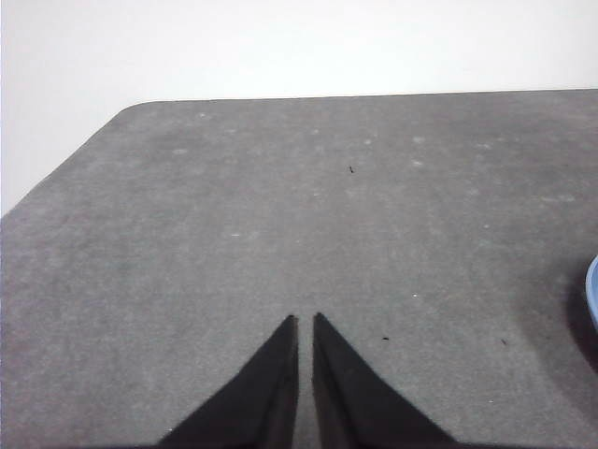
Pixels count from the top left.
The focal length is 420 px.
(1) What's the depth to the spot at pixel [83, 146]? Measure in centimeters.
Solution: approximately 55.6 centimeters
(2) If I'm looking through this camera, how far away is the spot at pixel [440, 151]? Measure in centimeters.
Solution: approximately 51.2 centimeters
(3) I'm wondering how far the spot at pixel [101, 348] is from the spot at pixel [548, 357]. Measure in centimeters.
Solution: approximately 27.4 centimeters
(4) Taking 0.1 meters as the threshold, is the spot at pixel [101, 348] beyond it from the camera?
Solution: yes
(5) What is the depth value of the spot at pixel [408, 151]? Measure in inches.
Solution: approximately 20.2 inches
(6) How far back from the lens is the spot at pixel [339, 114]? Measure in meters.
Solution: approximately 0.634 meters
